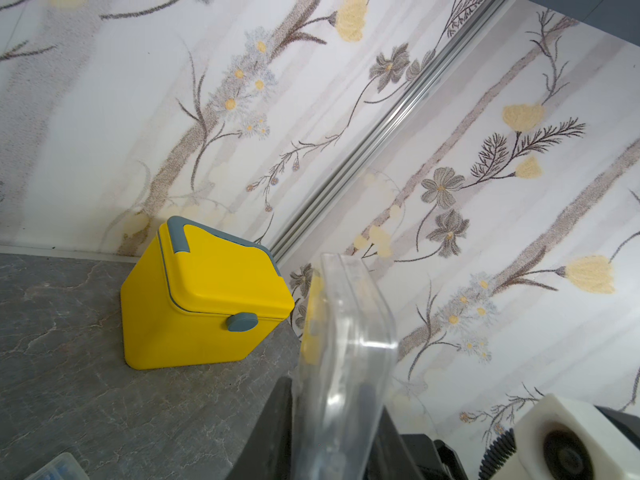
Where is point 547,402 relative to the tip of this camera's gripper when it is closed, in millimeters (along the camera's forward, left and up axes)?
(22, -99, -18)

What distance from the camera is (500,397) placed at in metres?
0.539

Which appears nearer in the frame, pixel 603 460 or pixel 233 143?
pixel 603 460

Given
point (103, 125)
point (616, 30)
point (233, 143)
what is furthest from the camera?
point (616, 30)

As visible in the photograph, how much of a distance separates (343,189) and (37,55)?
596 millimetres

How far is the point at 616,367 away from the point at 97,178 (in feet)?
2.999

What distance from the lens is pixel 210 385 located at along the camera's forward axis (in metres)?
0.424

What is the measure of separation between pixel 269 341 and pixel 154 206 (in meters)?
0.342

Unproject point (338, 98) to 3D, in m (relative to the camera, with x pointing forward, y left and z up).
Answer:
(0.583, -0.041, 0.291)

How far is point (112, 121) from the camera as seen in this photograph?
1.197ft

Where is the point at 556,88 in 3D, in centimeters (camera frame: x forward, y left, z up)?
(57.7, -52.3, 31.4)

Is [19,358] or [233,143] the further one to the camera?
[233,143]

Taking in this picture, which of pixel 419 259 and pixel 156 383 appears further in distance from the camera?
pixel 419 259

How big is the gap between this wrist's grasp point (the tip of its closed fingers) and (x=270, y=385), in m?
0.475

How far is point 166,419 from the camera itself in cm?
34.9

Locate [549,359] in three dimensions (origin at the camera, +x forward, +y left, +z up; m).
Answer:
(0.514, -0.449, -0.218)

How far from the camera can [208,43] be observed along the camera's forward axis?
37.2 cm

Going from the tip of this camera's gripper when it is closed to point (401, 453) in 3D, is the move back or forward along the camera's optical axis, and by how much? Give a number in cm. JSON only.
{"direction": "back", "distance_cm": 3.2}

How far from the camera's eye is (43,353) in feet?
1.004

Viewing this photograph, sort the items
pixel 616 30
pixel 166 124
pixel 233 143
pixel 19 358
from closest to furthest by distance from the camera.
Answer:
pixel 19 358, pixel 166 124, pixel 233 143, pixel 616 30

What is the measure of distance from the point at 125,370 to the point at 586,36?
1033 millimetres

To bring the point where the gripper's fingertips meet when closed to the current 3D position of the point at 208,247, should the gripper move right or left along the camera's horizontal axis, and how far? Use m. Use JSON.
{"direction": "left", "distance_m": 0.165}

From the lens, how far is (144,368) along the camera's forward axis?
36.6 cm

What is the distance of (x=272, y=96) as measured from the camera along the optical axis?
1.595ft

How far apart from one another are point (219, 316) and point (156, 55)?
1.072 feet

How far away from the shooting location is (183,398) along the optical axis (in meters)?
0.383

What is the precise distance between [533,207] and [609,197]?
0.405ft
